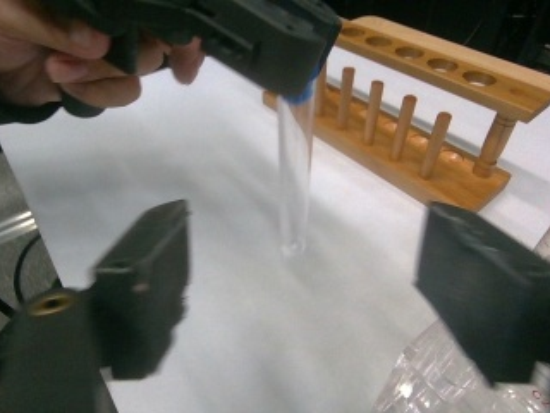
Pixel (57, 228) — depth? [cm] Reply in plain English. The distance between the lens and pixel (57, 228) is 29.0 centimeters.
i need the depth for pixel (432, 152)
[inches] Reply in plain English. The camera is separated from pixel (432, 152) by 11.0 inches.
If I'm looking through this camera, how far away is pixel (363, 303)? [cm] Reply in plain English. Along the camera's viewing axis, pixel (363, 303) is 24.1 centimeters out.
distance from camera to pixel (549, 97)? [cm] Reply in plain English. Measured from the camera, pixel (549, 97) is 25.0 centimeters away.
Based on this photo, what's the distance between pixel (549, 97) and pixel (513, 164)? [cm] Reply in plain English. A straight line from pixel (549, 97) to pixel (513, 164) would be 9.7 centimeters long.
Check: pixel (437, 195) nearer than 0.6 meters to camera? Yes.
